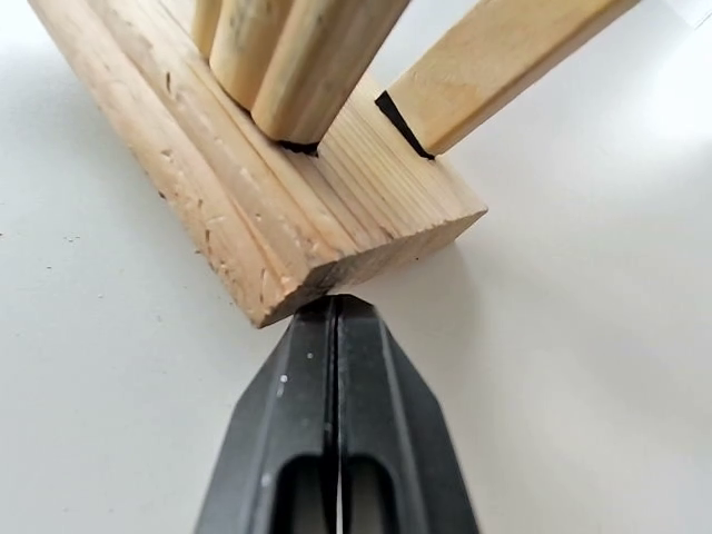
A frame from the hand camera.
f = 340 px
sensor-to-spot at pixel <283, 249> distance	3 inches
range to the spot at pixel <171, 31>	3 inches
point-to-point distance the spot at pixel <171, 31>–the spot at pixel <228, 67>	1 inch
